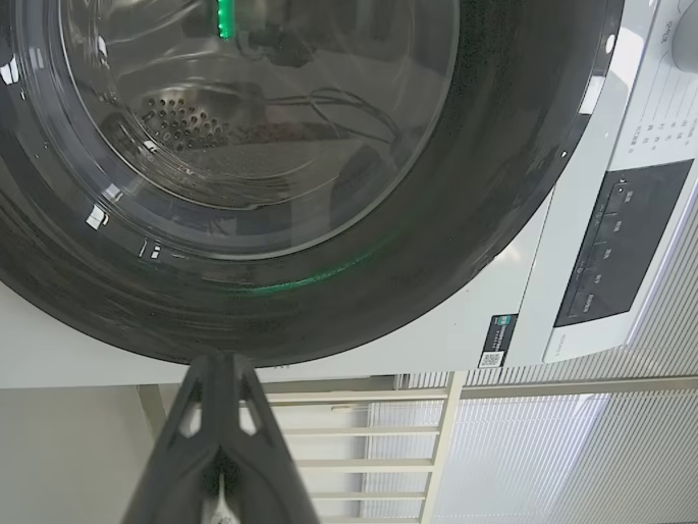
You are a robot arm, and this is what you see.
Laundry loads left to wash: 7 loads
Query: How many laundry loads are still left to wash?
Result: 7 loads
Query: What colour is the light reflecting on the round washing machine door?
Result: Green
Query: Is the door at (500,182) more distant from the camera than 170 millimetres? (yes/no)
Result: yes
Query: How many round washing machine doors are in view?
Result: There is one round washing machine door.
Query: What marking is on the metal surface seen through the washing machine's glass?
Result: A cluster of small round holes
